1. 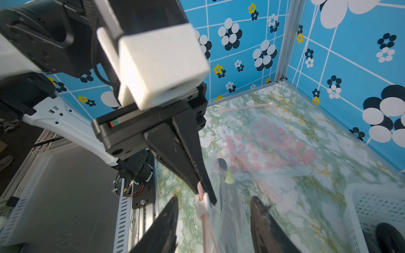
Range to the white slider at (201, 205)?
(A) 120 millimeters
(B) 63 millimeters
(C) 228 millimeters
A
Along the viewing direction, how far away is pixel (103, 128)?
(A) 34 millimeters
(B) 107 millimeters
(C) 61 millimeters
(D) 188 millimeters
B
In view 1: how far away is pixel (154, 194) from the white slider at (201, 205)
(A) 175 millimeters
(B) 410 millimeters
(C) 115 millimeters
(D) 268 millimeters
B
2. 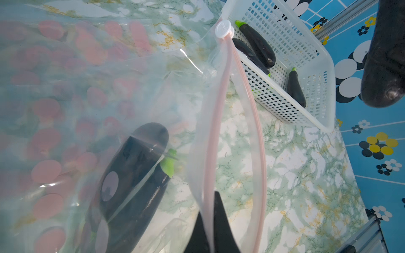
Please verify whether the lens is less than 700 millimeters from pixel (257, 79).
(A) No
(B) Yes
B
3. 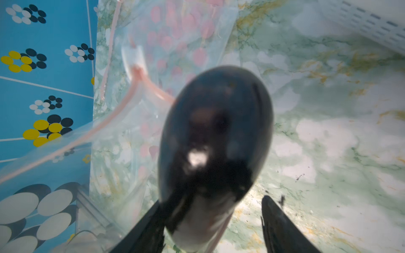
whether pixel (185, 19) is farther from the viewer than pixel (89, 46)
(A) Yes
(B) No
B
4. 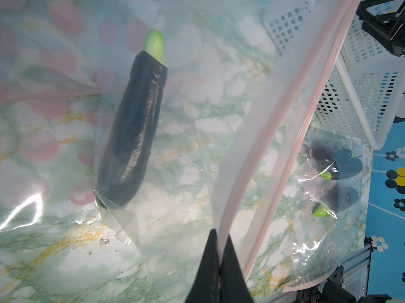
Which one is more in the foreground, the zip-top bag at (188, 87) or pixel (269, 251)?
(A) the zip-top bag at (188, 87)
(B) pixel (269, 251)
A
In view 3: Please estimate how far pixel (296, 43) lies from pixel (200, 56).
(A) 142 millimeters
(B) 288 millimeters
A
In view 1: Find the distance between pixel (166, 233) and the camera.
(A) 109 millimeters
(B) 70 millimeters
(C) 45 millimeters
B
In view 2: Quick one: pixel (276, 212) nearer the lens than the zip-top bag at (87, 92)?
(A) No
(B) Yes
A
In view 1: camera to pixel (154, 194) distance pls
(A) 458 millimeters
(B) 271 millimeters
A
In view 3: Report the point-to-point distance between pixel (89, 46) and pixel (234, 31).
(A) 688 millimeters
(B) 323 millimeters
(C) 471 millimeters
C
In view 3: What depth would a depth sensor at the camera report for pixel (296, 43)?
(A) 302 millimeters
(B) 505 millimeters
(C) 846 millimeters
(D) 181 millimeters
D
